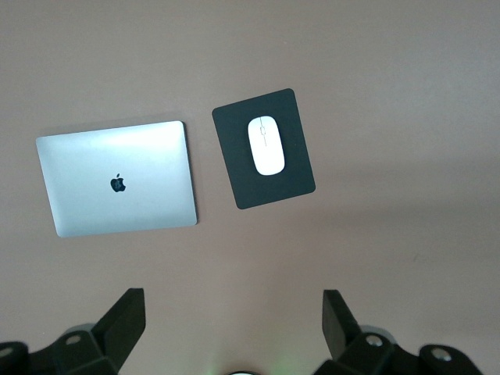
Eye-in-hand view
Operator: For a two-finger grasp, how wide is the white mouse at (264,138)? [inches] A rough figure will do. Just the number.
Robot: 2
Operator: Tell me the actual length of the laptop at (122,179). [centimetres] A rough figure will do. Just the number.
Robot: 30
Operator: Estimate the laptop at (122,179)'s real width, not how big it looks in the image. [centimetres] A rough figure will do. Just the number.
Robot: 21
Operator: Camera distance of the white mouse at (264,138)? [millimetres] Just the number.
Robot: 571
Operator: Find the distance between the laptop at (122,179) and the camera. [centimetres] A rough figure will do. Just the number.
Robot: 61
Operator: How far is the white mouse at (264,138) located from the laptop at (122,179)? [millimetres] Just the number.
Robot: 298
